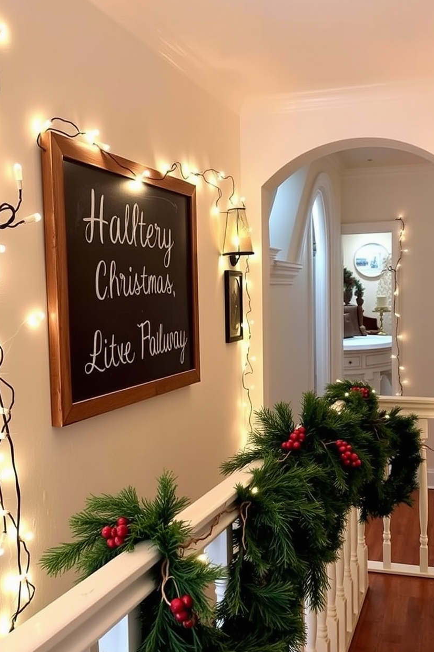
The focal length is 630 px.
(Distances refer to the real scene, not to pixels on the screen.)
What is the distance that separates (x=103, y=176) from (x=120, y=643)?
4.85 feet

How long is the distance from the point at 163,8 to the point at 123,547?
1940 mm

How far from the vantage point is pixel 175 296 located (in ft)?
8.34

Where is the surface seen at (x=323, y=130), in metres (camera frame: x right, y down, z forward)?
(0.54, -0.99, 3.22)

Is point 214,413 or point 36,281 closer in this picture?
point 36,281

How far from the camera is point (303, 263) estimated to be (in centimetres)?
483

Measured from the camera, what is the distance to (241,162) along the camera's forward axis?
3.39 m

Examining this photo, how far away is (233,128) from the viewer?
330 centimetres

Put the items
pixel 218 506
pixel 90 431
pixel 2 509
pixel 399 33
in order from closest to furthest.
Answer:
pixel 218 506
pixel 2 509
pixel 90 431
pixel 399 33

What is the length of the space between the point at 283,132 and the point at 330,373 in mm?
2605

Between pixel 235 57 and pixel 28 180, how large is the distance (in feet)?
4.48

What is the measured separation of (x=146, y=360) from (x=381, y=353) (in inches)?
164

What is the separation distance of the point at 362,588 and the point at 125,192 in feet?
6.80

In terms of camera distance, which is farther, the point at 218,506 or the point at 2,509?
the point at 2,509

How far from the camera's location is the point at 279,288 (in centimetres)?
423

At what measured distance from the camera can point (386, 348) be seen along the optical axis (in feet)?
19.7

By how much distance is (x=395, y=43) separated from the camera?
259 centimetres

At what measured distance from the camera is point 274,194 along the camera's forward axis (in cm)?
365

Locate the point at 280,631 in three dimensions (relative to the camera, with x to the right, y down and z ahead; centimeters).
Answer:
(11, 53, 109)

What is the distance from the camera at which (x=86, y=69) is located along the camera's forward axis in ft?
6.56

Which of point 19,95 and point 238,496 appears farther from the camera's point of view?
point 19,95

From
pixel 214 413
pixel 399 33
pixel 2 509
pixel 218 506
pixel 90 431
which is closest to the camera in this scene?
pixel 218 506

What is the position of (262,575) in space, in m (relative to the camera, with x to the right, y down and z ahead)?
(0.08, 0.45, 1.13)
